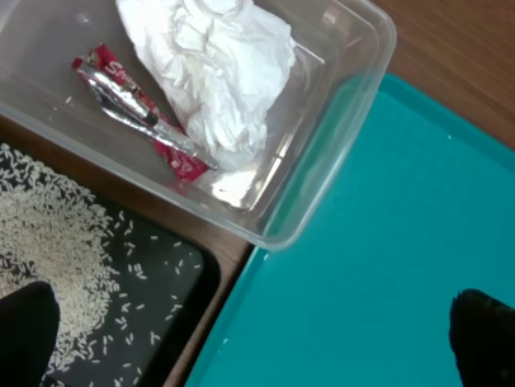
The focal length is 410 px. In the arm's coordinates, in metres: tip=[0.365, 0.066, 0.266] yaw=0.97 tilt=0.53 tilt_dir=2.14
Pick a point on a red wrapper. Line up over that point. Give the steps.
Red wrapper: at (188, 166)
Spot straight below the gripper: (195, 218)
Gap right in the image: about 0.000 m
Gap up in the image: about 0.033 m
Image right, in the arm's axes = (cos(yaw), sin(yaw)) = (cos(0.97), sin(0.97)) = (0.565, 0.825)
Image up, in the arm's axes = (-sin(yaw), cos(yaw)) = (-0.825, 0.565)
Move = gap right * image right + gap up * image up = 0.000 * (0.565, 0.825) + 0.033 * (-0.825, 0.565) = (-0.027, 0.019) m
Target = tip + move = (0.365, 0.066) + (-0.027, 0.019) = (0.338, 0.085) m
Distance to move = sqrt((-0.027)^2 + 0.019^2) = 0.033 m
Lined up already (within 0.02 m)? 0.033 >= 0.02, so no
